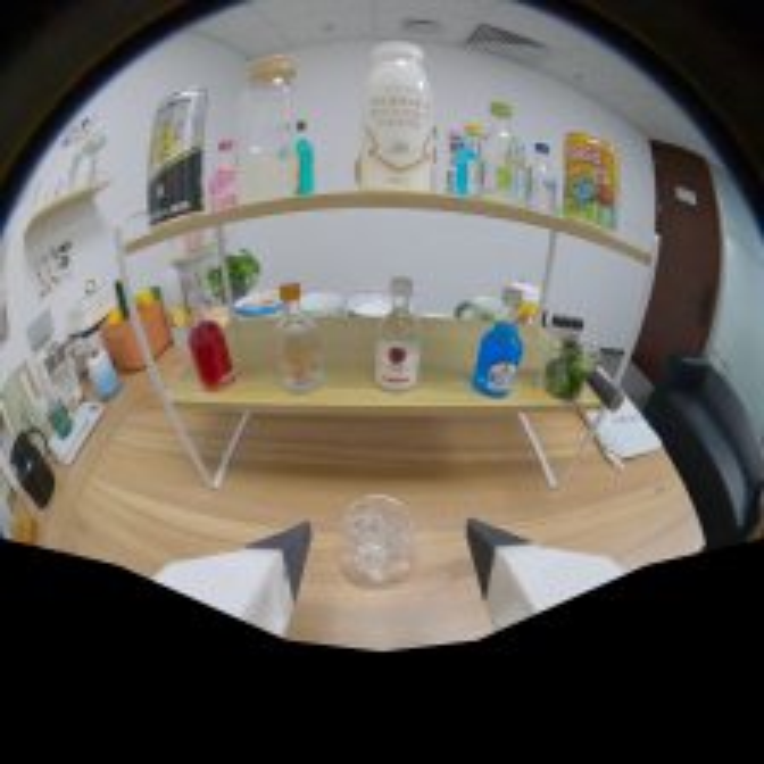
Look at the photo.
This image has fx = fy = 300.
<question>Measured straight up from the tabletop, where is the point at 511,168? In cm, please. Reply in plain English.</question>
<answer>Its height is 36.2 cm.</answer>
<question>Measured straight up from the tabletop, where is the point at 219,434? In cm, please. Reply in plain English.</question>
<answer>Its height is 0.0 cm.</answer>
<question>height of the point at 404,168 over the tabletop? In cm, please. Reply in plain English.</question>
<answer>It's 34.8 cm up.</answer>
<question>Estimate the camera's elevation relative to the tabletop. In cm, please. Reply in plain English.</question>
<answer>It's 32.4 cm up.</answer>
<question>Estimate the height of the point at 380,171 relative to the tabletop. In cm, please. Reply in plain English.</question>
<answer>Its height is 34.6 cm.</answer>
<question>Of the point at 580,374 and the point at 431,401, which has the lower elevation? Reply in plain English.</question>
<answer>The point at 431,401 is lower.</answer>
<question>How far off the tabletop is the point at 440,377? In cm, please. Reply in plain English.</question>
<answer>It's 15.9 cm up.</answer>
